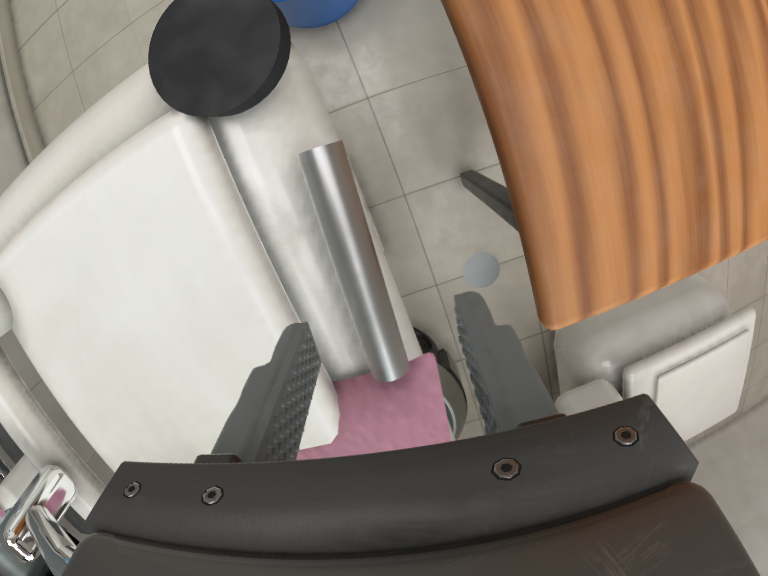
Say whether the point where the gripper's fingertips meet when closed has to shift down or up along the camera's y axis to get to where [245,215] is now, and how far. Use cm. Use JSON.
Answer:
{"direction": "up", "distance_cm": 6.8}

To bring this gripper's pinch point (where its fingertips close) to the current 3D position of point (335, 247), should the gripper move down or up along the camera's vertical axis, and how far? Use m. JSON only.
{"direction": "up", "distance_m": 0.044}

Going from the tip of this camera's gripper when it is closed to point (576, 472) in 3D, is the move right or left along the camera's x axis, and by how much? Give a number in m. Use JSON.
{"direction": "right", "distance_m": 0.028}

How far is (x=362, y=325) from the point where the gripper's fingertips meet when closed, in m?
0.13

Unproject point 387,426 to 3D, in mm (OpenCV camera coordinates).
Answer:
(3, 118, 319)

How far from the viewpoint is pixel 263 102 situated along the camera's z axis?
25.9 centimetres

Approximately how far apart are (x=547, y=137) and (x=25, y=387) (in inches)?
24.36

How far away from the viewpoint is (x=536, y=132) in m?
0.30

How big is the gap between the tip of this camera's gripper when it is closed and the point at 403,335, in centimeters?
22.3

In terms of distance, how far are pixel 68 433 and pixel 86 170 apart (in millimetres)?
1135

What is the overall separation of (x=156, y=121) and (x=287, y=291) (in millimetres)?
166

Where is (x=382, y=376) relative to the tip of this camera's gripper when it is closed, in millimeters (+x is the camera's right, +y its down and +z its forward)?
(-1, 52, 146)

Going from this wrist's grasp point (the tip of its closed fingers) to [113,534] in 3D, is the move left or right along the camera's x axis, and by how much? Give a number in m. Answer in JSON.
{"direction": "left", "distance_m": 0.052}

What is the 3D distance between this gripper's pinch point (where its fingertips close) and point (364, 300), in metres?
0.12

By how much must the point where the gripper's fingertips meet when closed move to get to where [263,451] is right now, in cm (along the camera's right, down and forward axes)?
(-3.0, 2.4, -6.3)

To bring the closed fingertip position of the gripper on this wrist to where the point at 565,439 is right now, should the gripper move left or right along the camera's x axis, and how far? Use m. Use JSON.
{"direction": "right", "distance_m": 0.029}

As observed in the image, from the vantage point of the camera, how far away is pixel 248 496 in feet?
0.19

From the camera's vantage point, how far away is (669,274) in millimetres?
346

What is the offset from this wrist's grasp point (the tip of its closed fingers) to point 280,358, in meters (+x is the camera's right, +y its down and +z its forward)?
(-0.035, 0.007, -0.026)

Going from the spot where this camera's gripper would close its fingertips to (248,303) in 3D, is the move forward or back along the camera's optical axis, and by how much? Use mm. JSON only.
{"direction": "forward", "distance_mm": 119}
